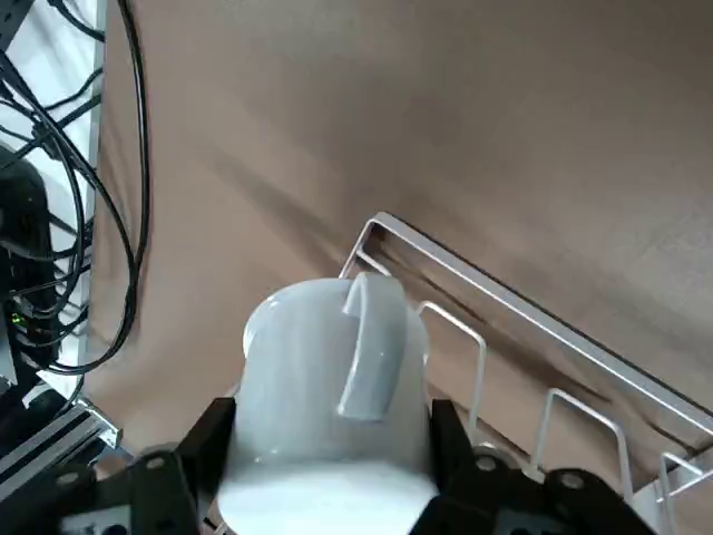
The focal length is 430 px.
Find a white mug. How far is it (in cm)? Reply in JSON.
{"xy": [330, 451], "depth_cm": 11.0}
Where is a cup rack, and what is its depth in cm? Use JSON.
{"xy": [654, 495], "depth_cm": 24.9}
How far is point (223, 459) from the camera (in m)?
0.127
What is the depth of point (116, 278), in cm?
39.9
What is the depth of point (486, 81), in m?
0.201
